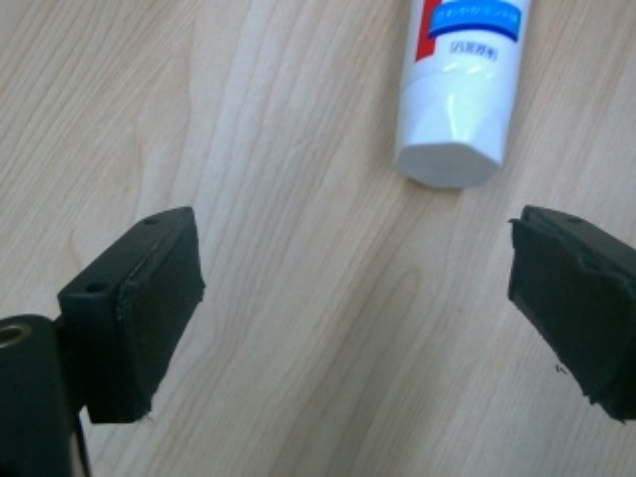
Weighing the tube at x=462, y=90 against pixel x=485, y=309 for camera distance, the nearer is the tube at x=462, y=90.
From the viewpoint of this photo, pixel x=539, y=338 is 0.157 metres away.
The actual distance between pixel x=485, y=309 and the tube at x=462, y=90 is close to 0.079 metres.
